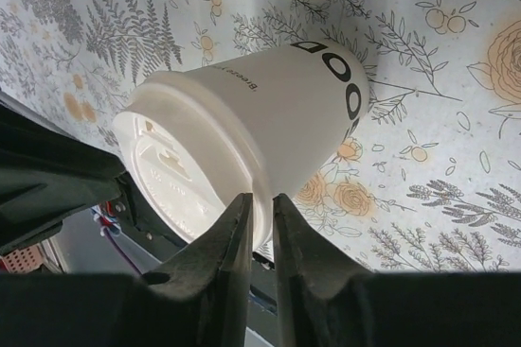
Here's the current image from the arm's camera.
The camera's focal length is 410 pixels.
* **the white lid left/right from fingers:** 29 millimeters left.
* **sideways move to the cup:** 11 millimeters left.
* **approach-axis distance from the fingertips to the cup:** 20 millimeters.
* **fingertip advance needed to reach the white lid:** 14 millimeters.
